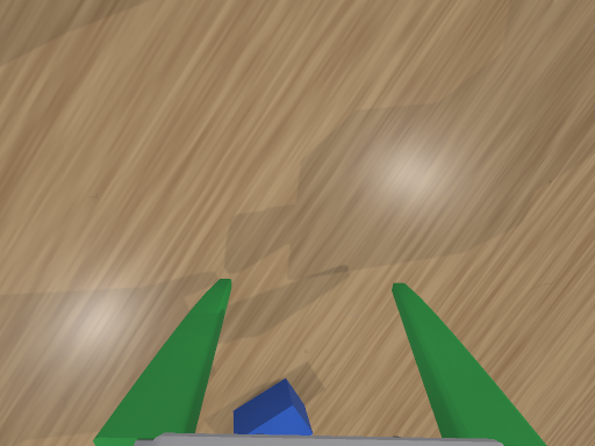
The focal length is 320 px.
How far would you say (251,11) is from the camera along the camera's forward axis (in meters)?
0.141

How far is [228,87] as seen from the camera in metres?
0.145

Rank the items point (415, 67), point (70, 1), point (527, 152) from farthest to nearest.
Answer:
1. point (527, 152)
2. point (415, 67)
3. point (70, 1)

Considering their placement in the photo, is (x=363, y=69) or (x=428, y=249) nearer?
(x=363, y=69)

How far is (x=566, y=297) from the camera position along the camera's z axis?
8.71 inches

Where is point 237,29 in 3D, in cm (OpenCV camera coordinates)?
(-2.7, -8.6, 14.1)

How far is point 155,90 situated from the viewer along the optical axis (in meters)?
0.139

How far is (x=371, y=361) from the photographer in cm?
19.8

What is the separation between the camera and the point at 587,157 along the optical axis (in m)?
0.198

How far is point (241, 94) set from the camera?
0.483 ft

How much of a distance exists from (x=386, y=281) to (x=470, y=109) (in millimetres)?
107

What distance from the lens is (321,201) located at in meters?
0.167

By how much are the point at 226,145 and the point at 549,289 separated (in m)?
0.231

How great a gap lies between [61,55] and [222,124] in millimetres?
68

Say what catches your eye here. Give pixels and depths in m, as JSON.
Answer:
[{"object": "block", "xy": [273, 414], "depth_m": 0.168}]

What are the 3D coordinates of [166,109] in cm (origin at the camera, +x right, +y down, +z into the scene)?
(-5.9, -5.1, 14.2)

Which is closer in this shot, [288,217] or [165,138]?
[165,138]

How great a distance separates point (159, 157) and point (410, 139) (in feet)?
0.419
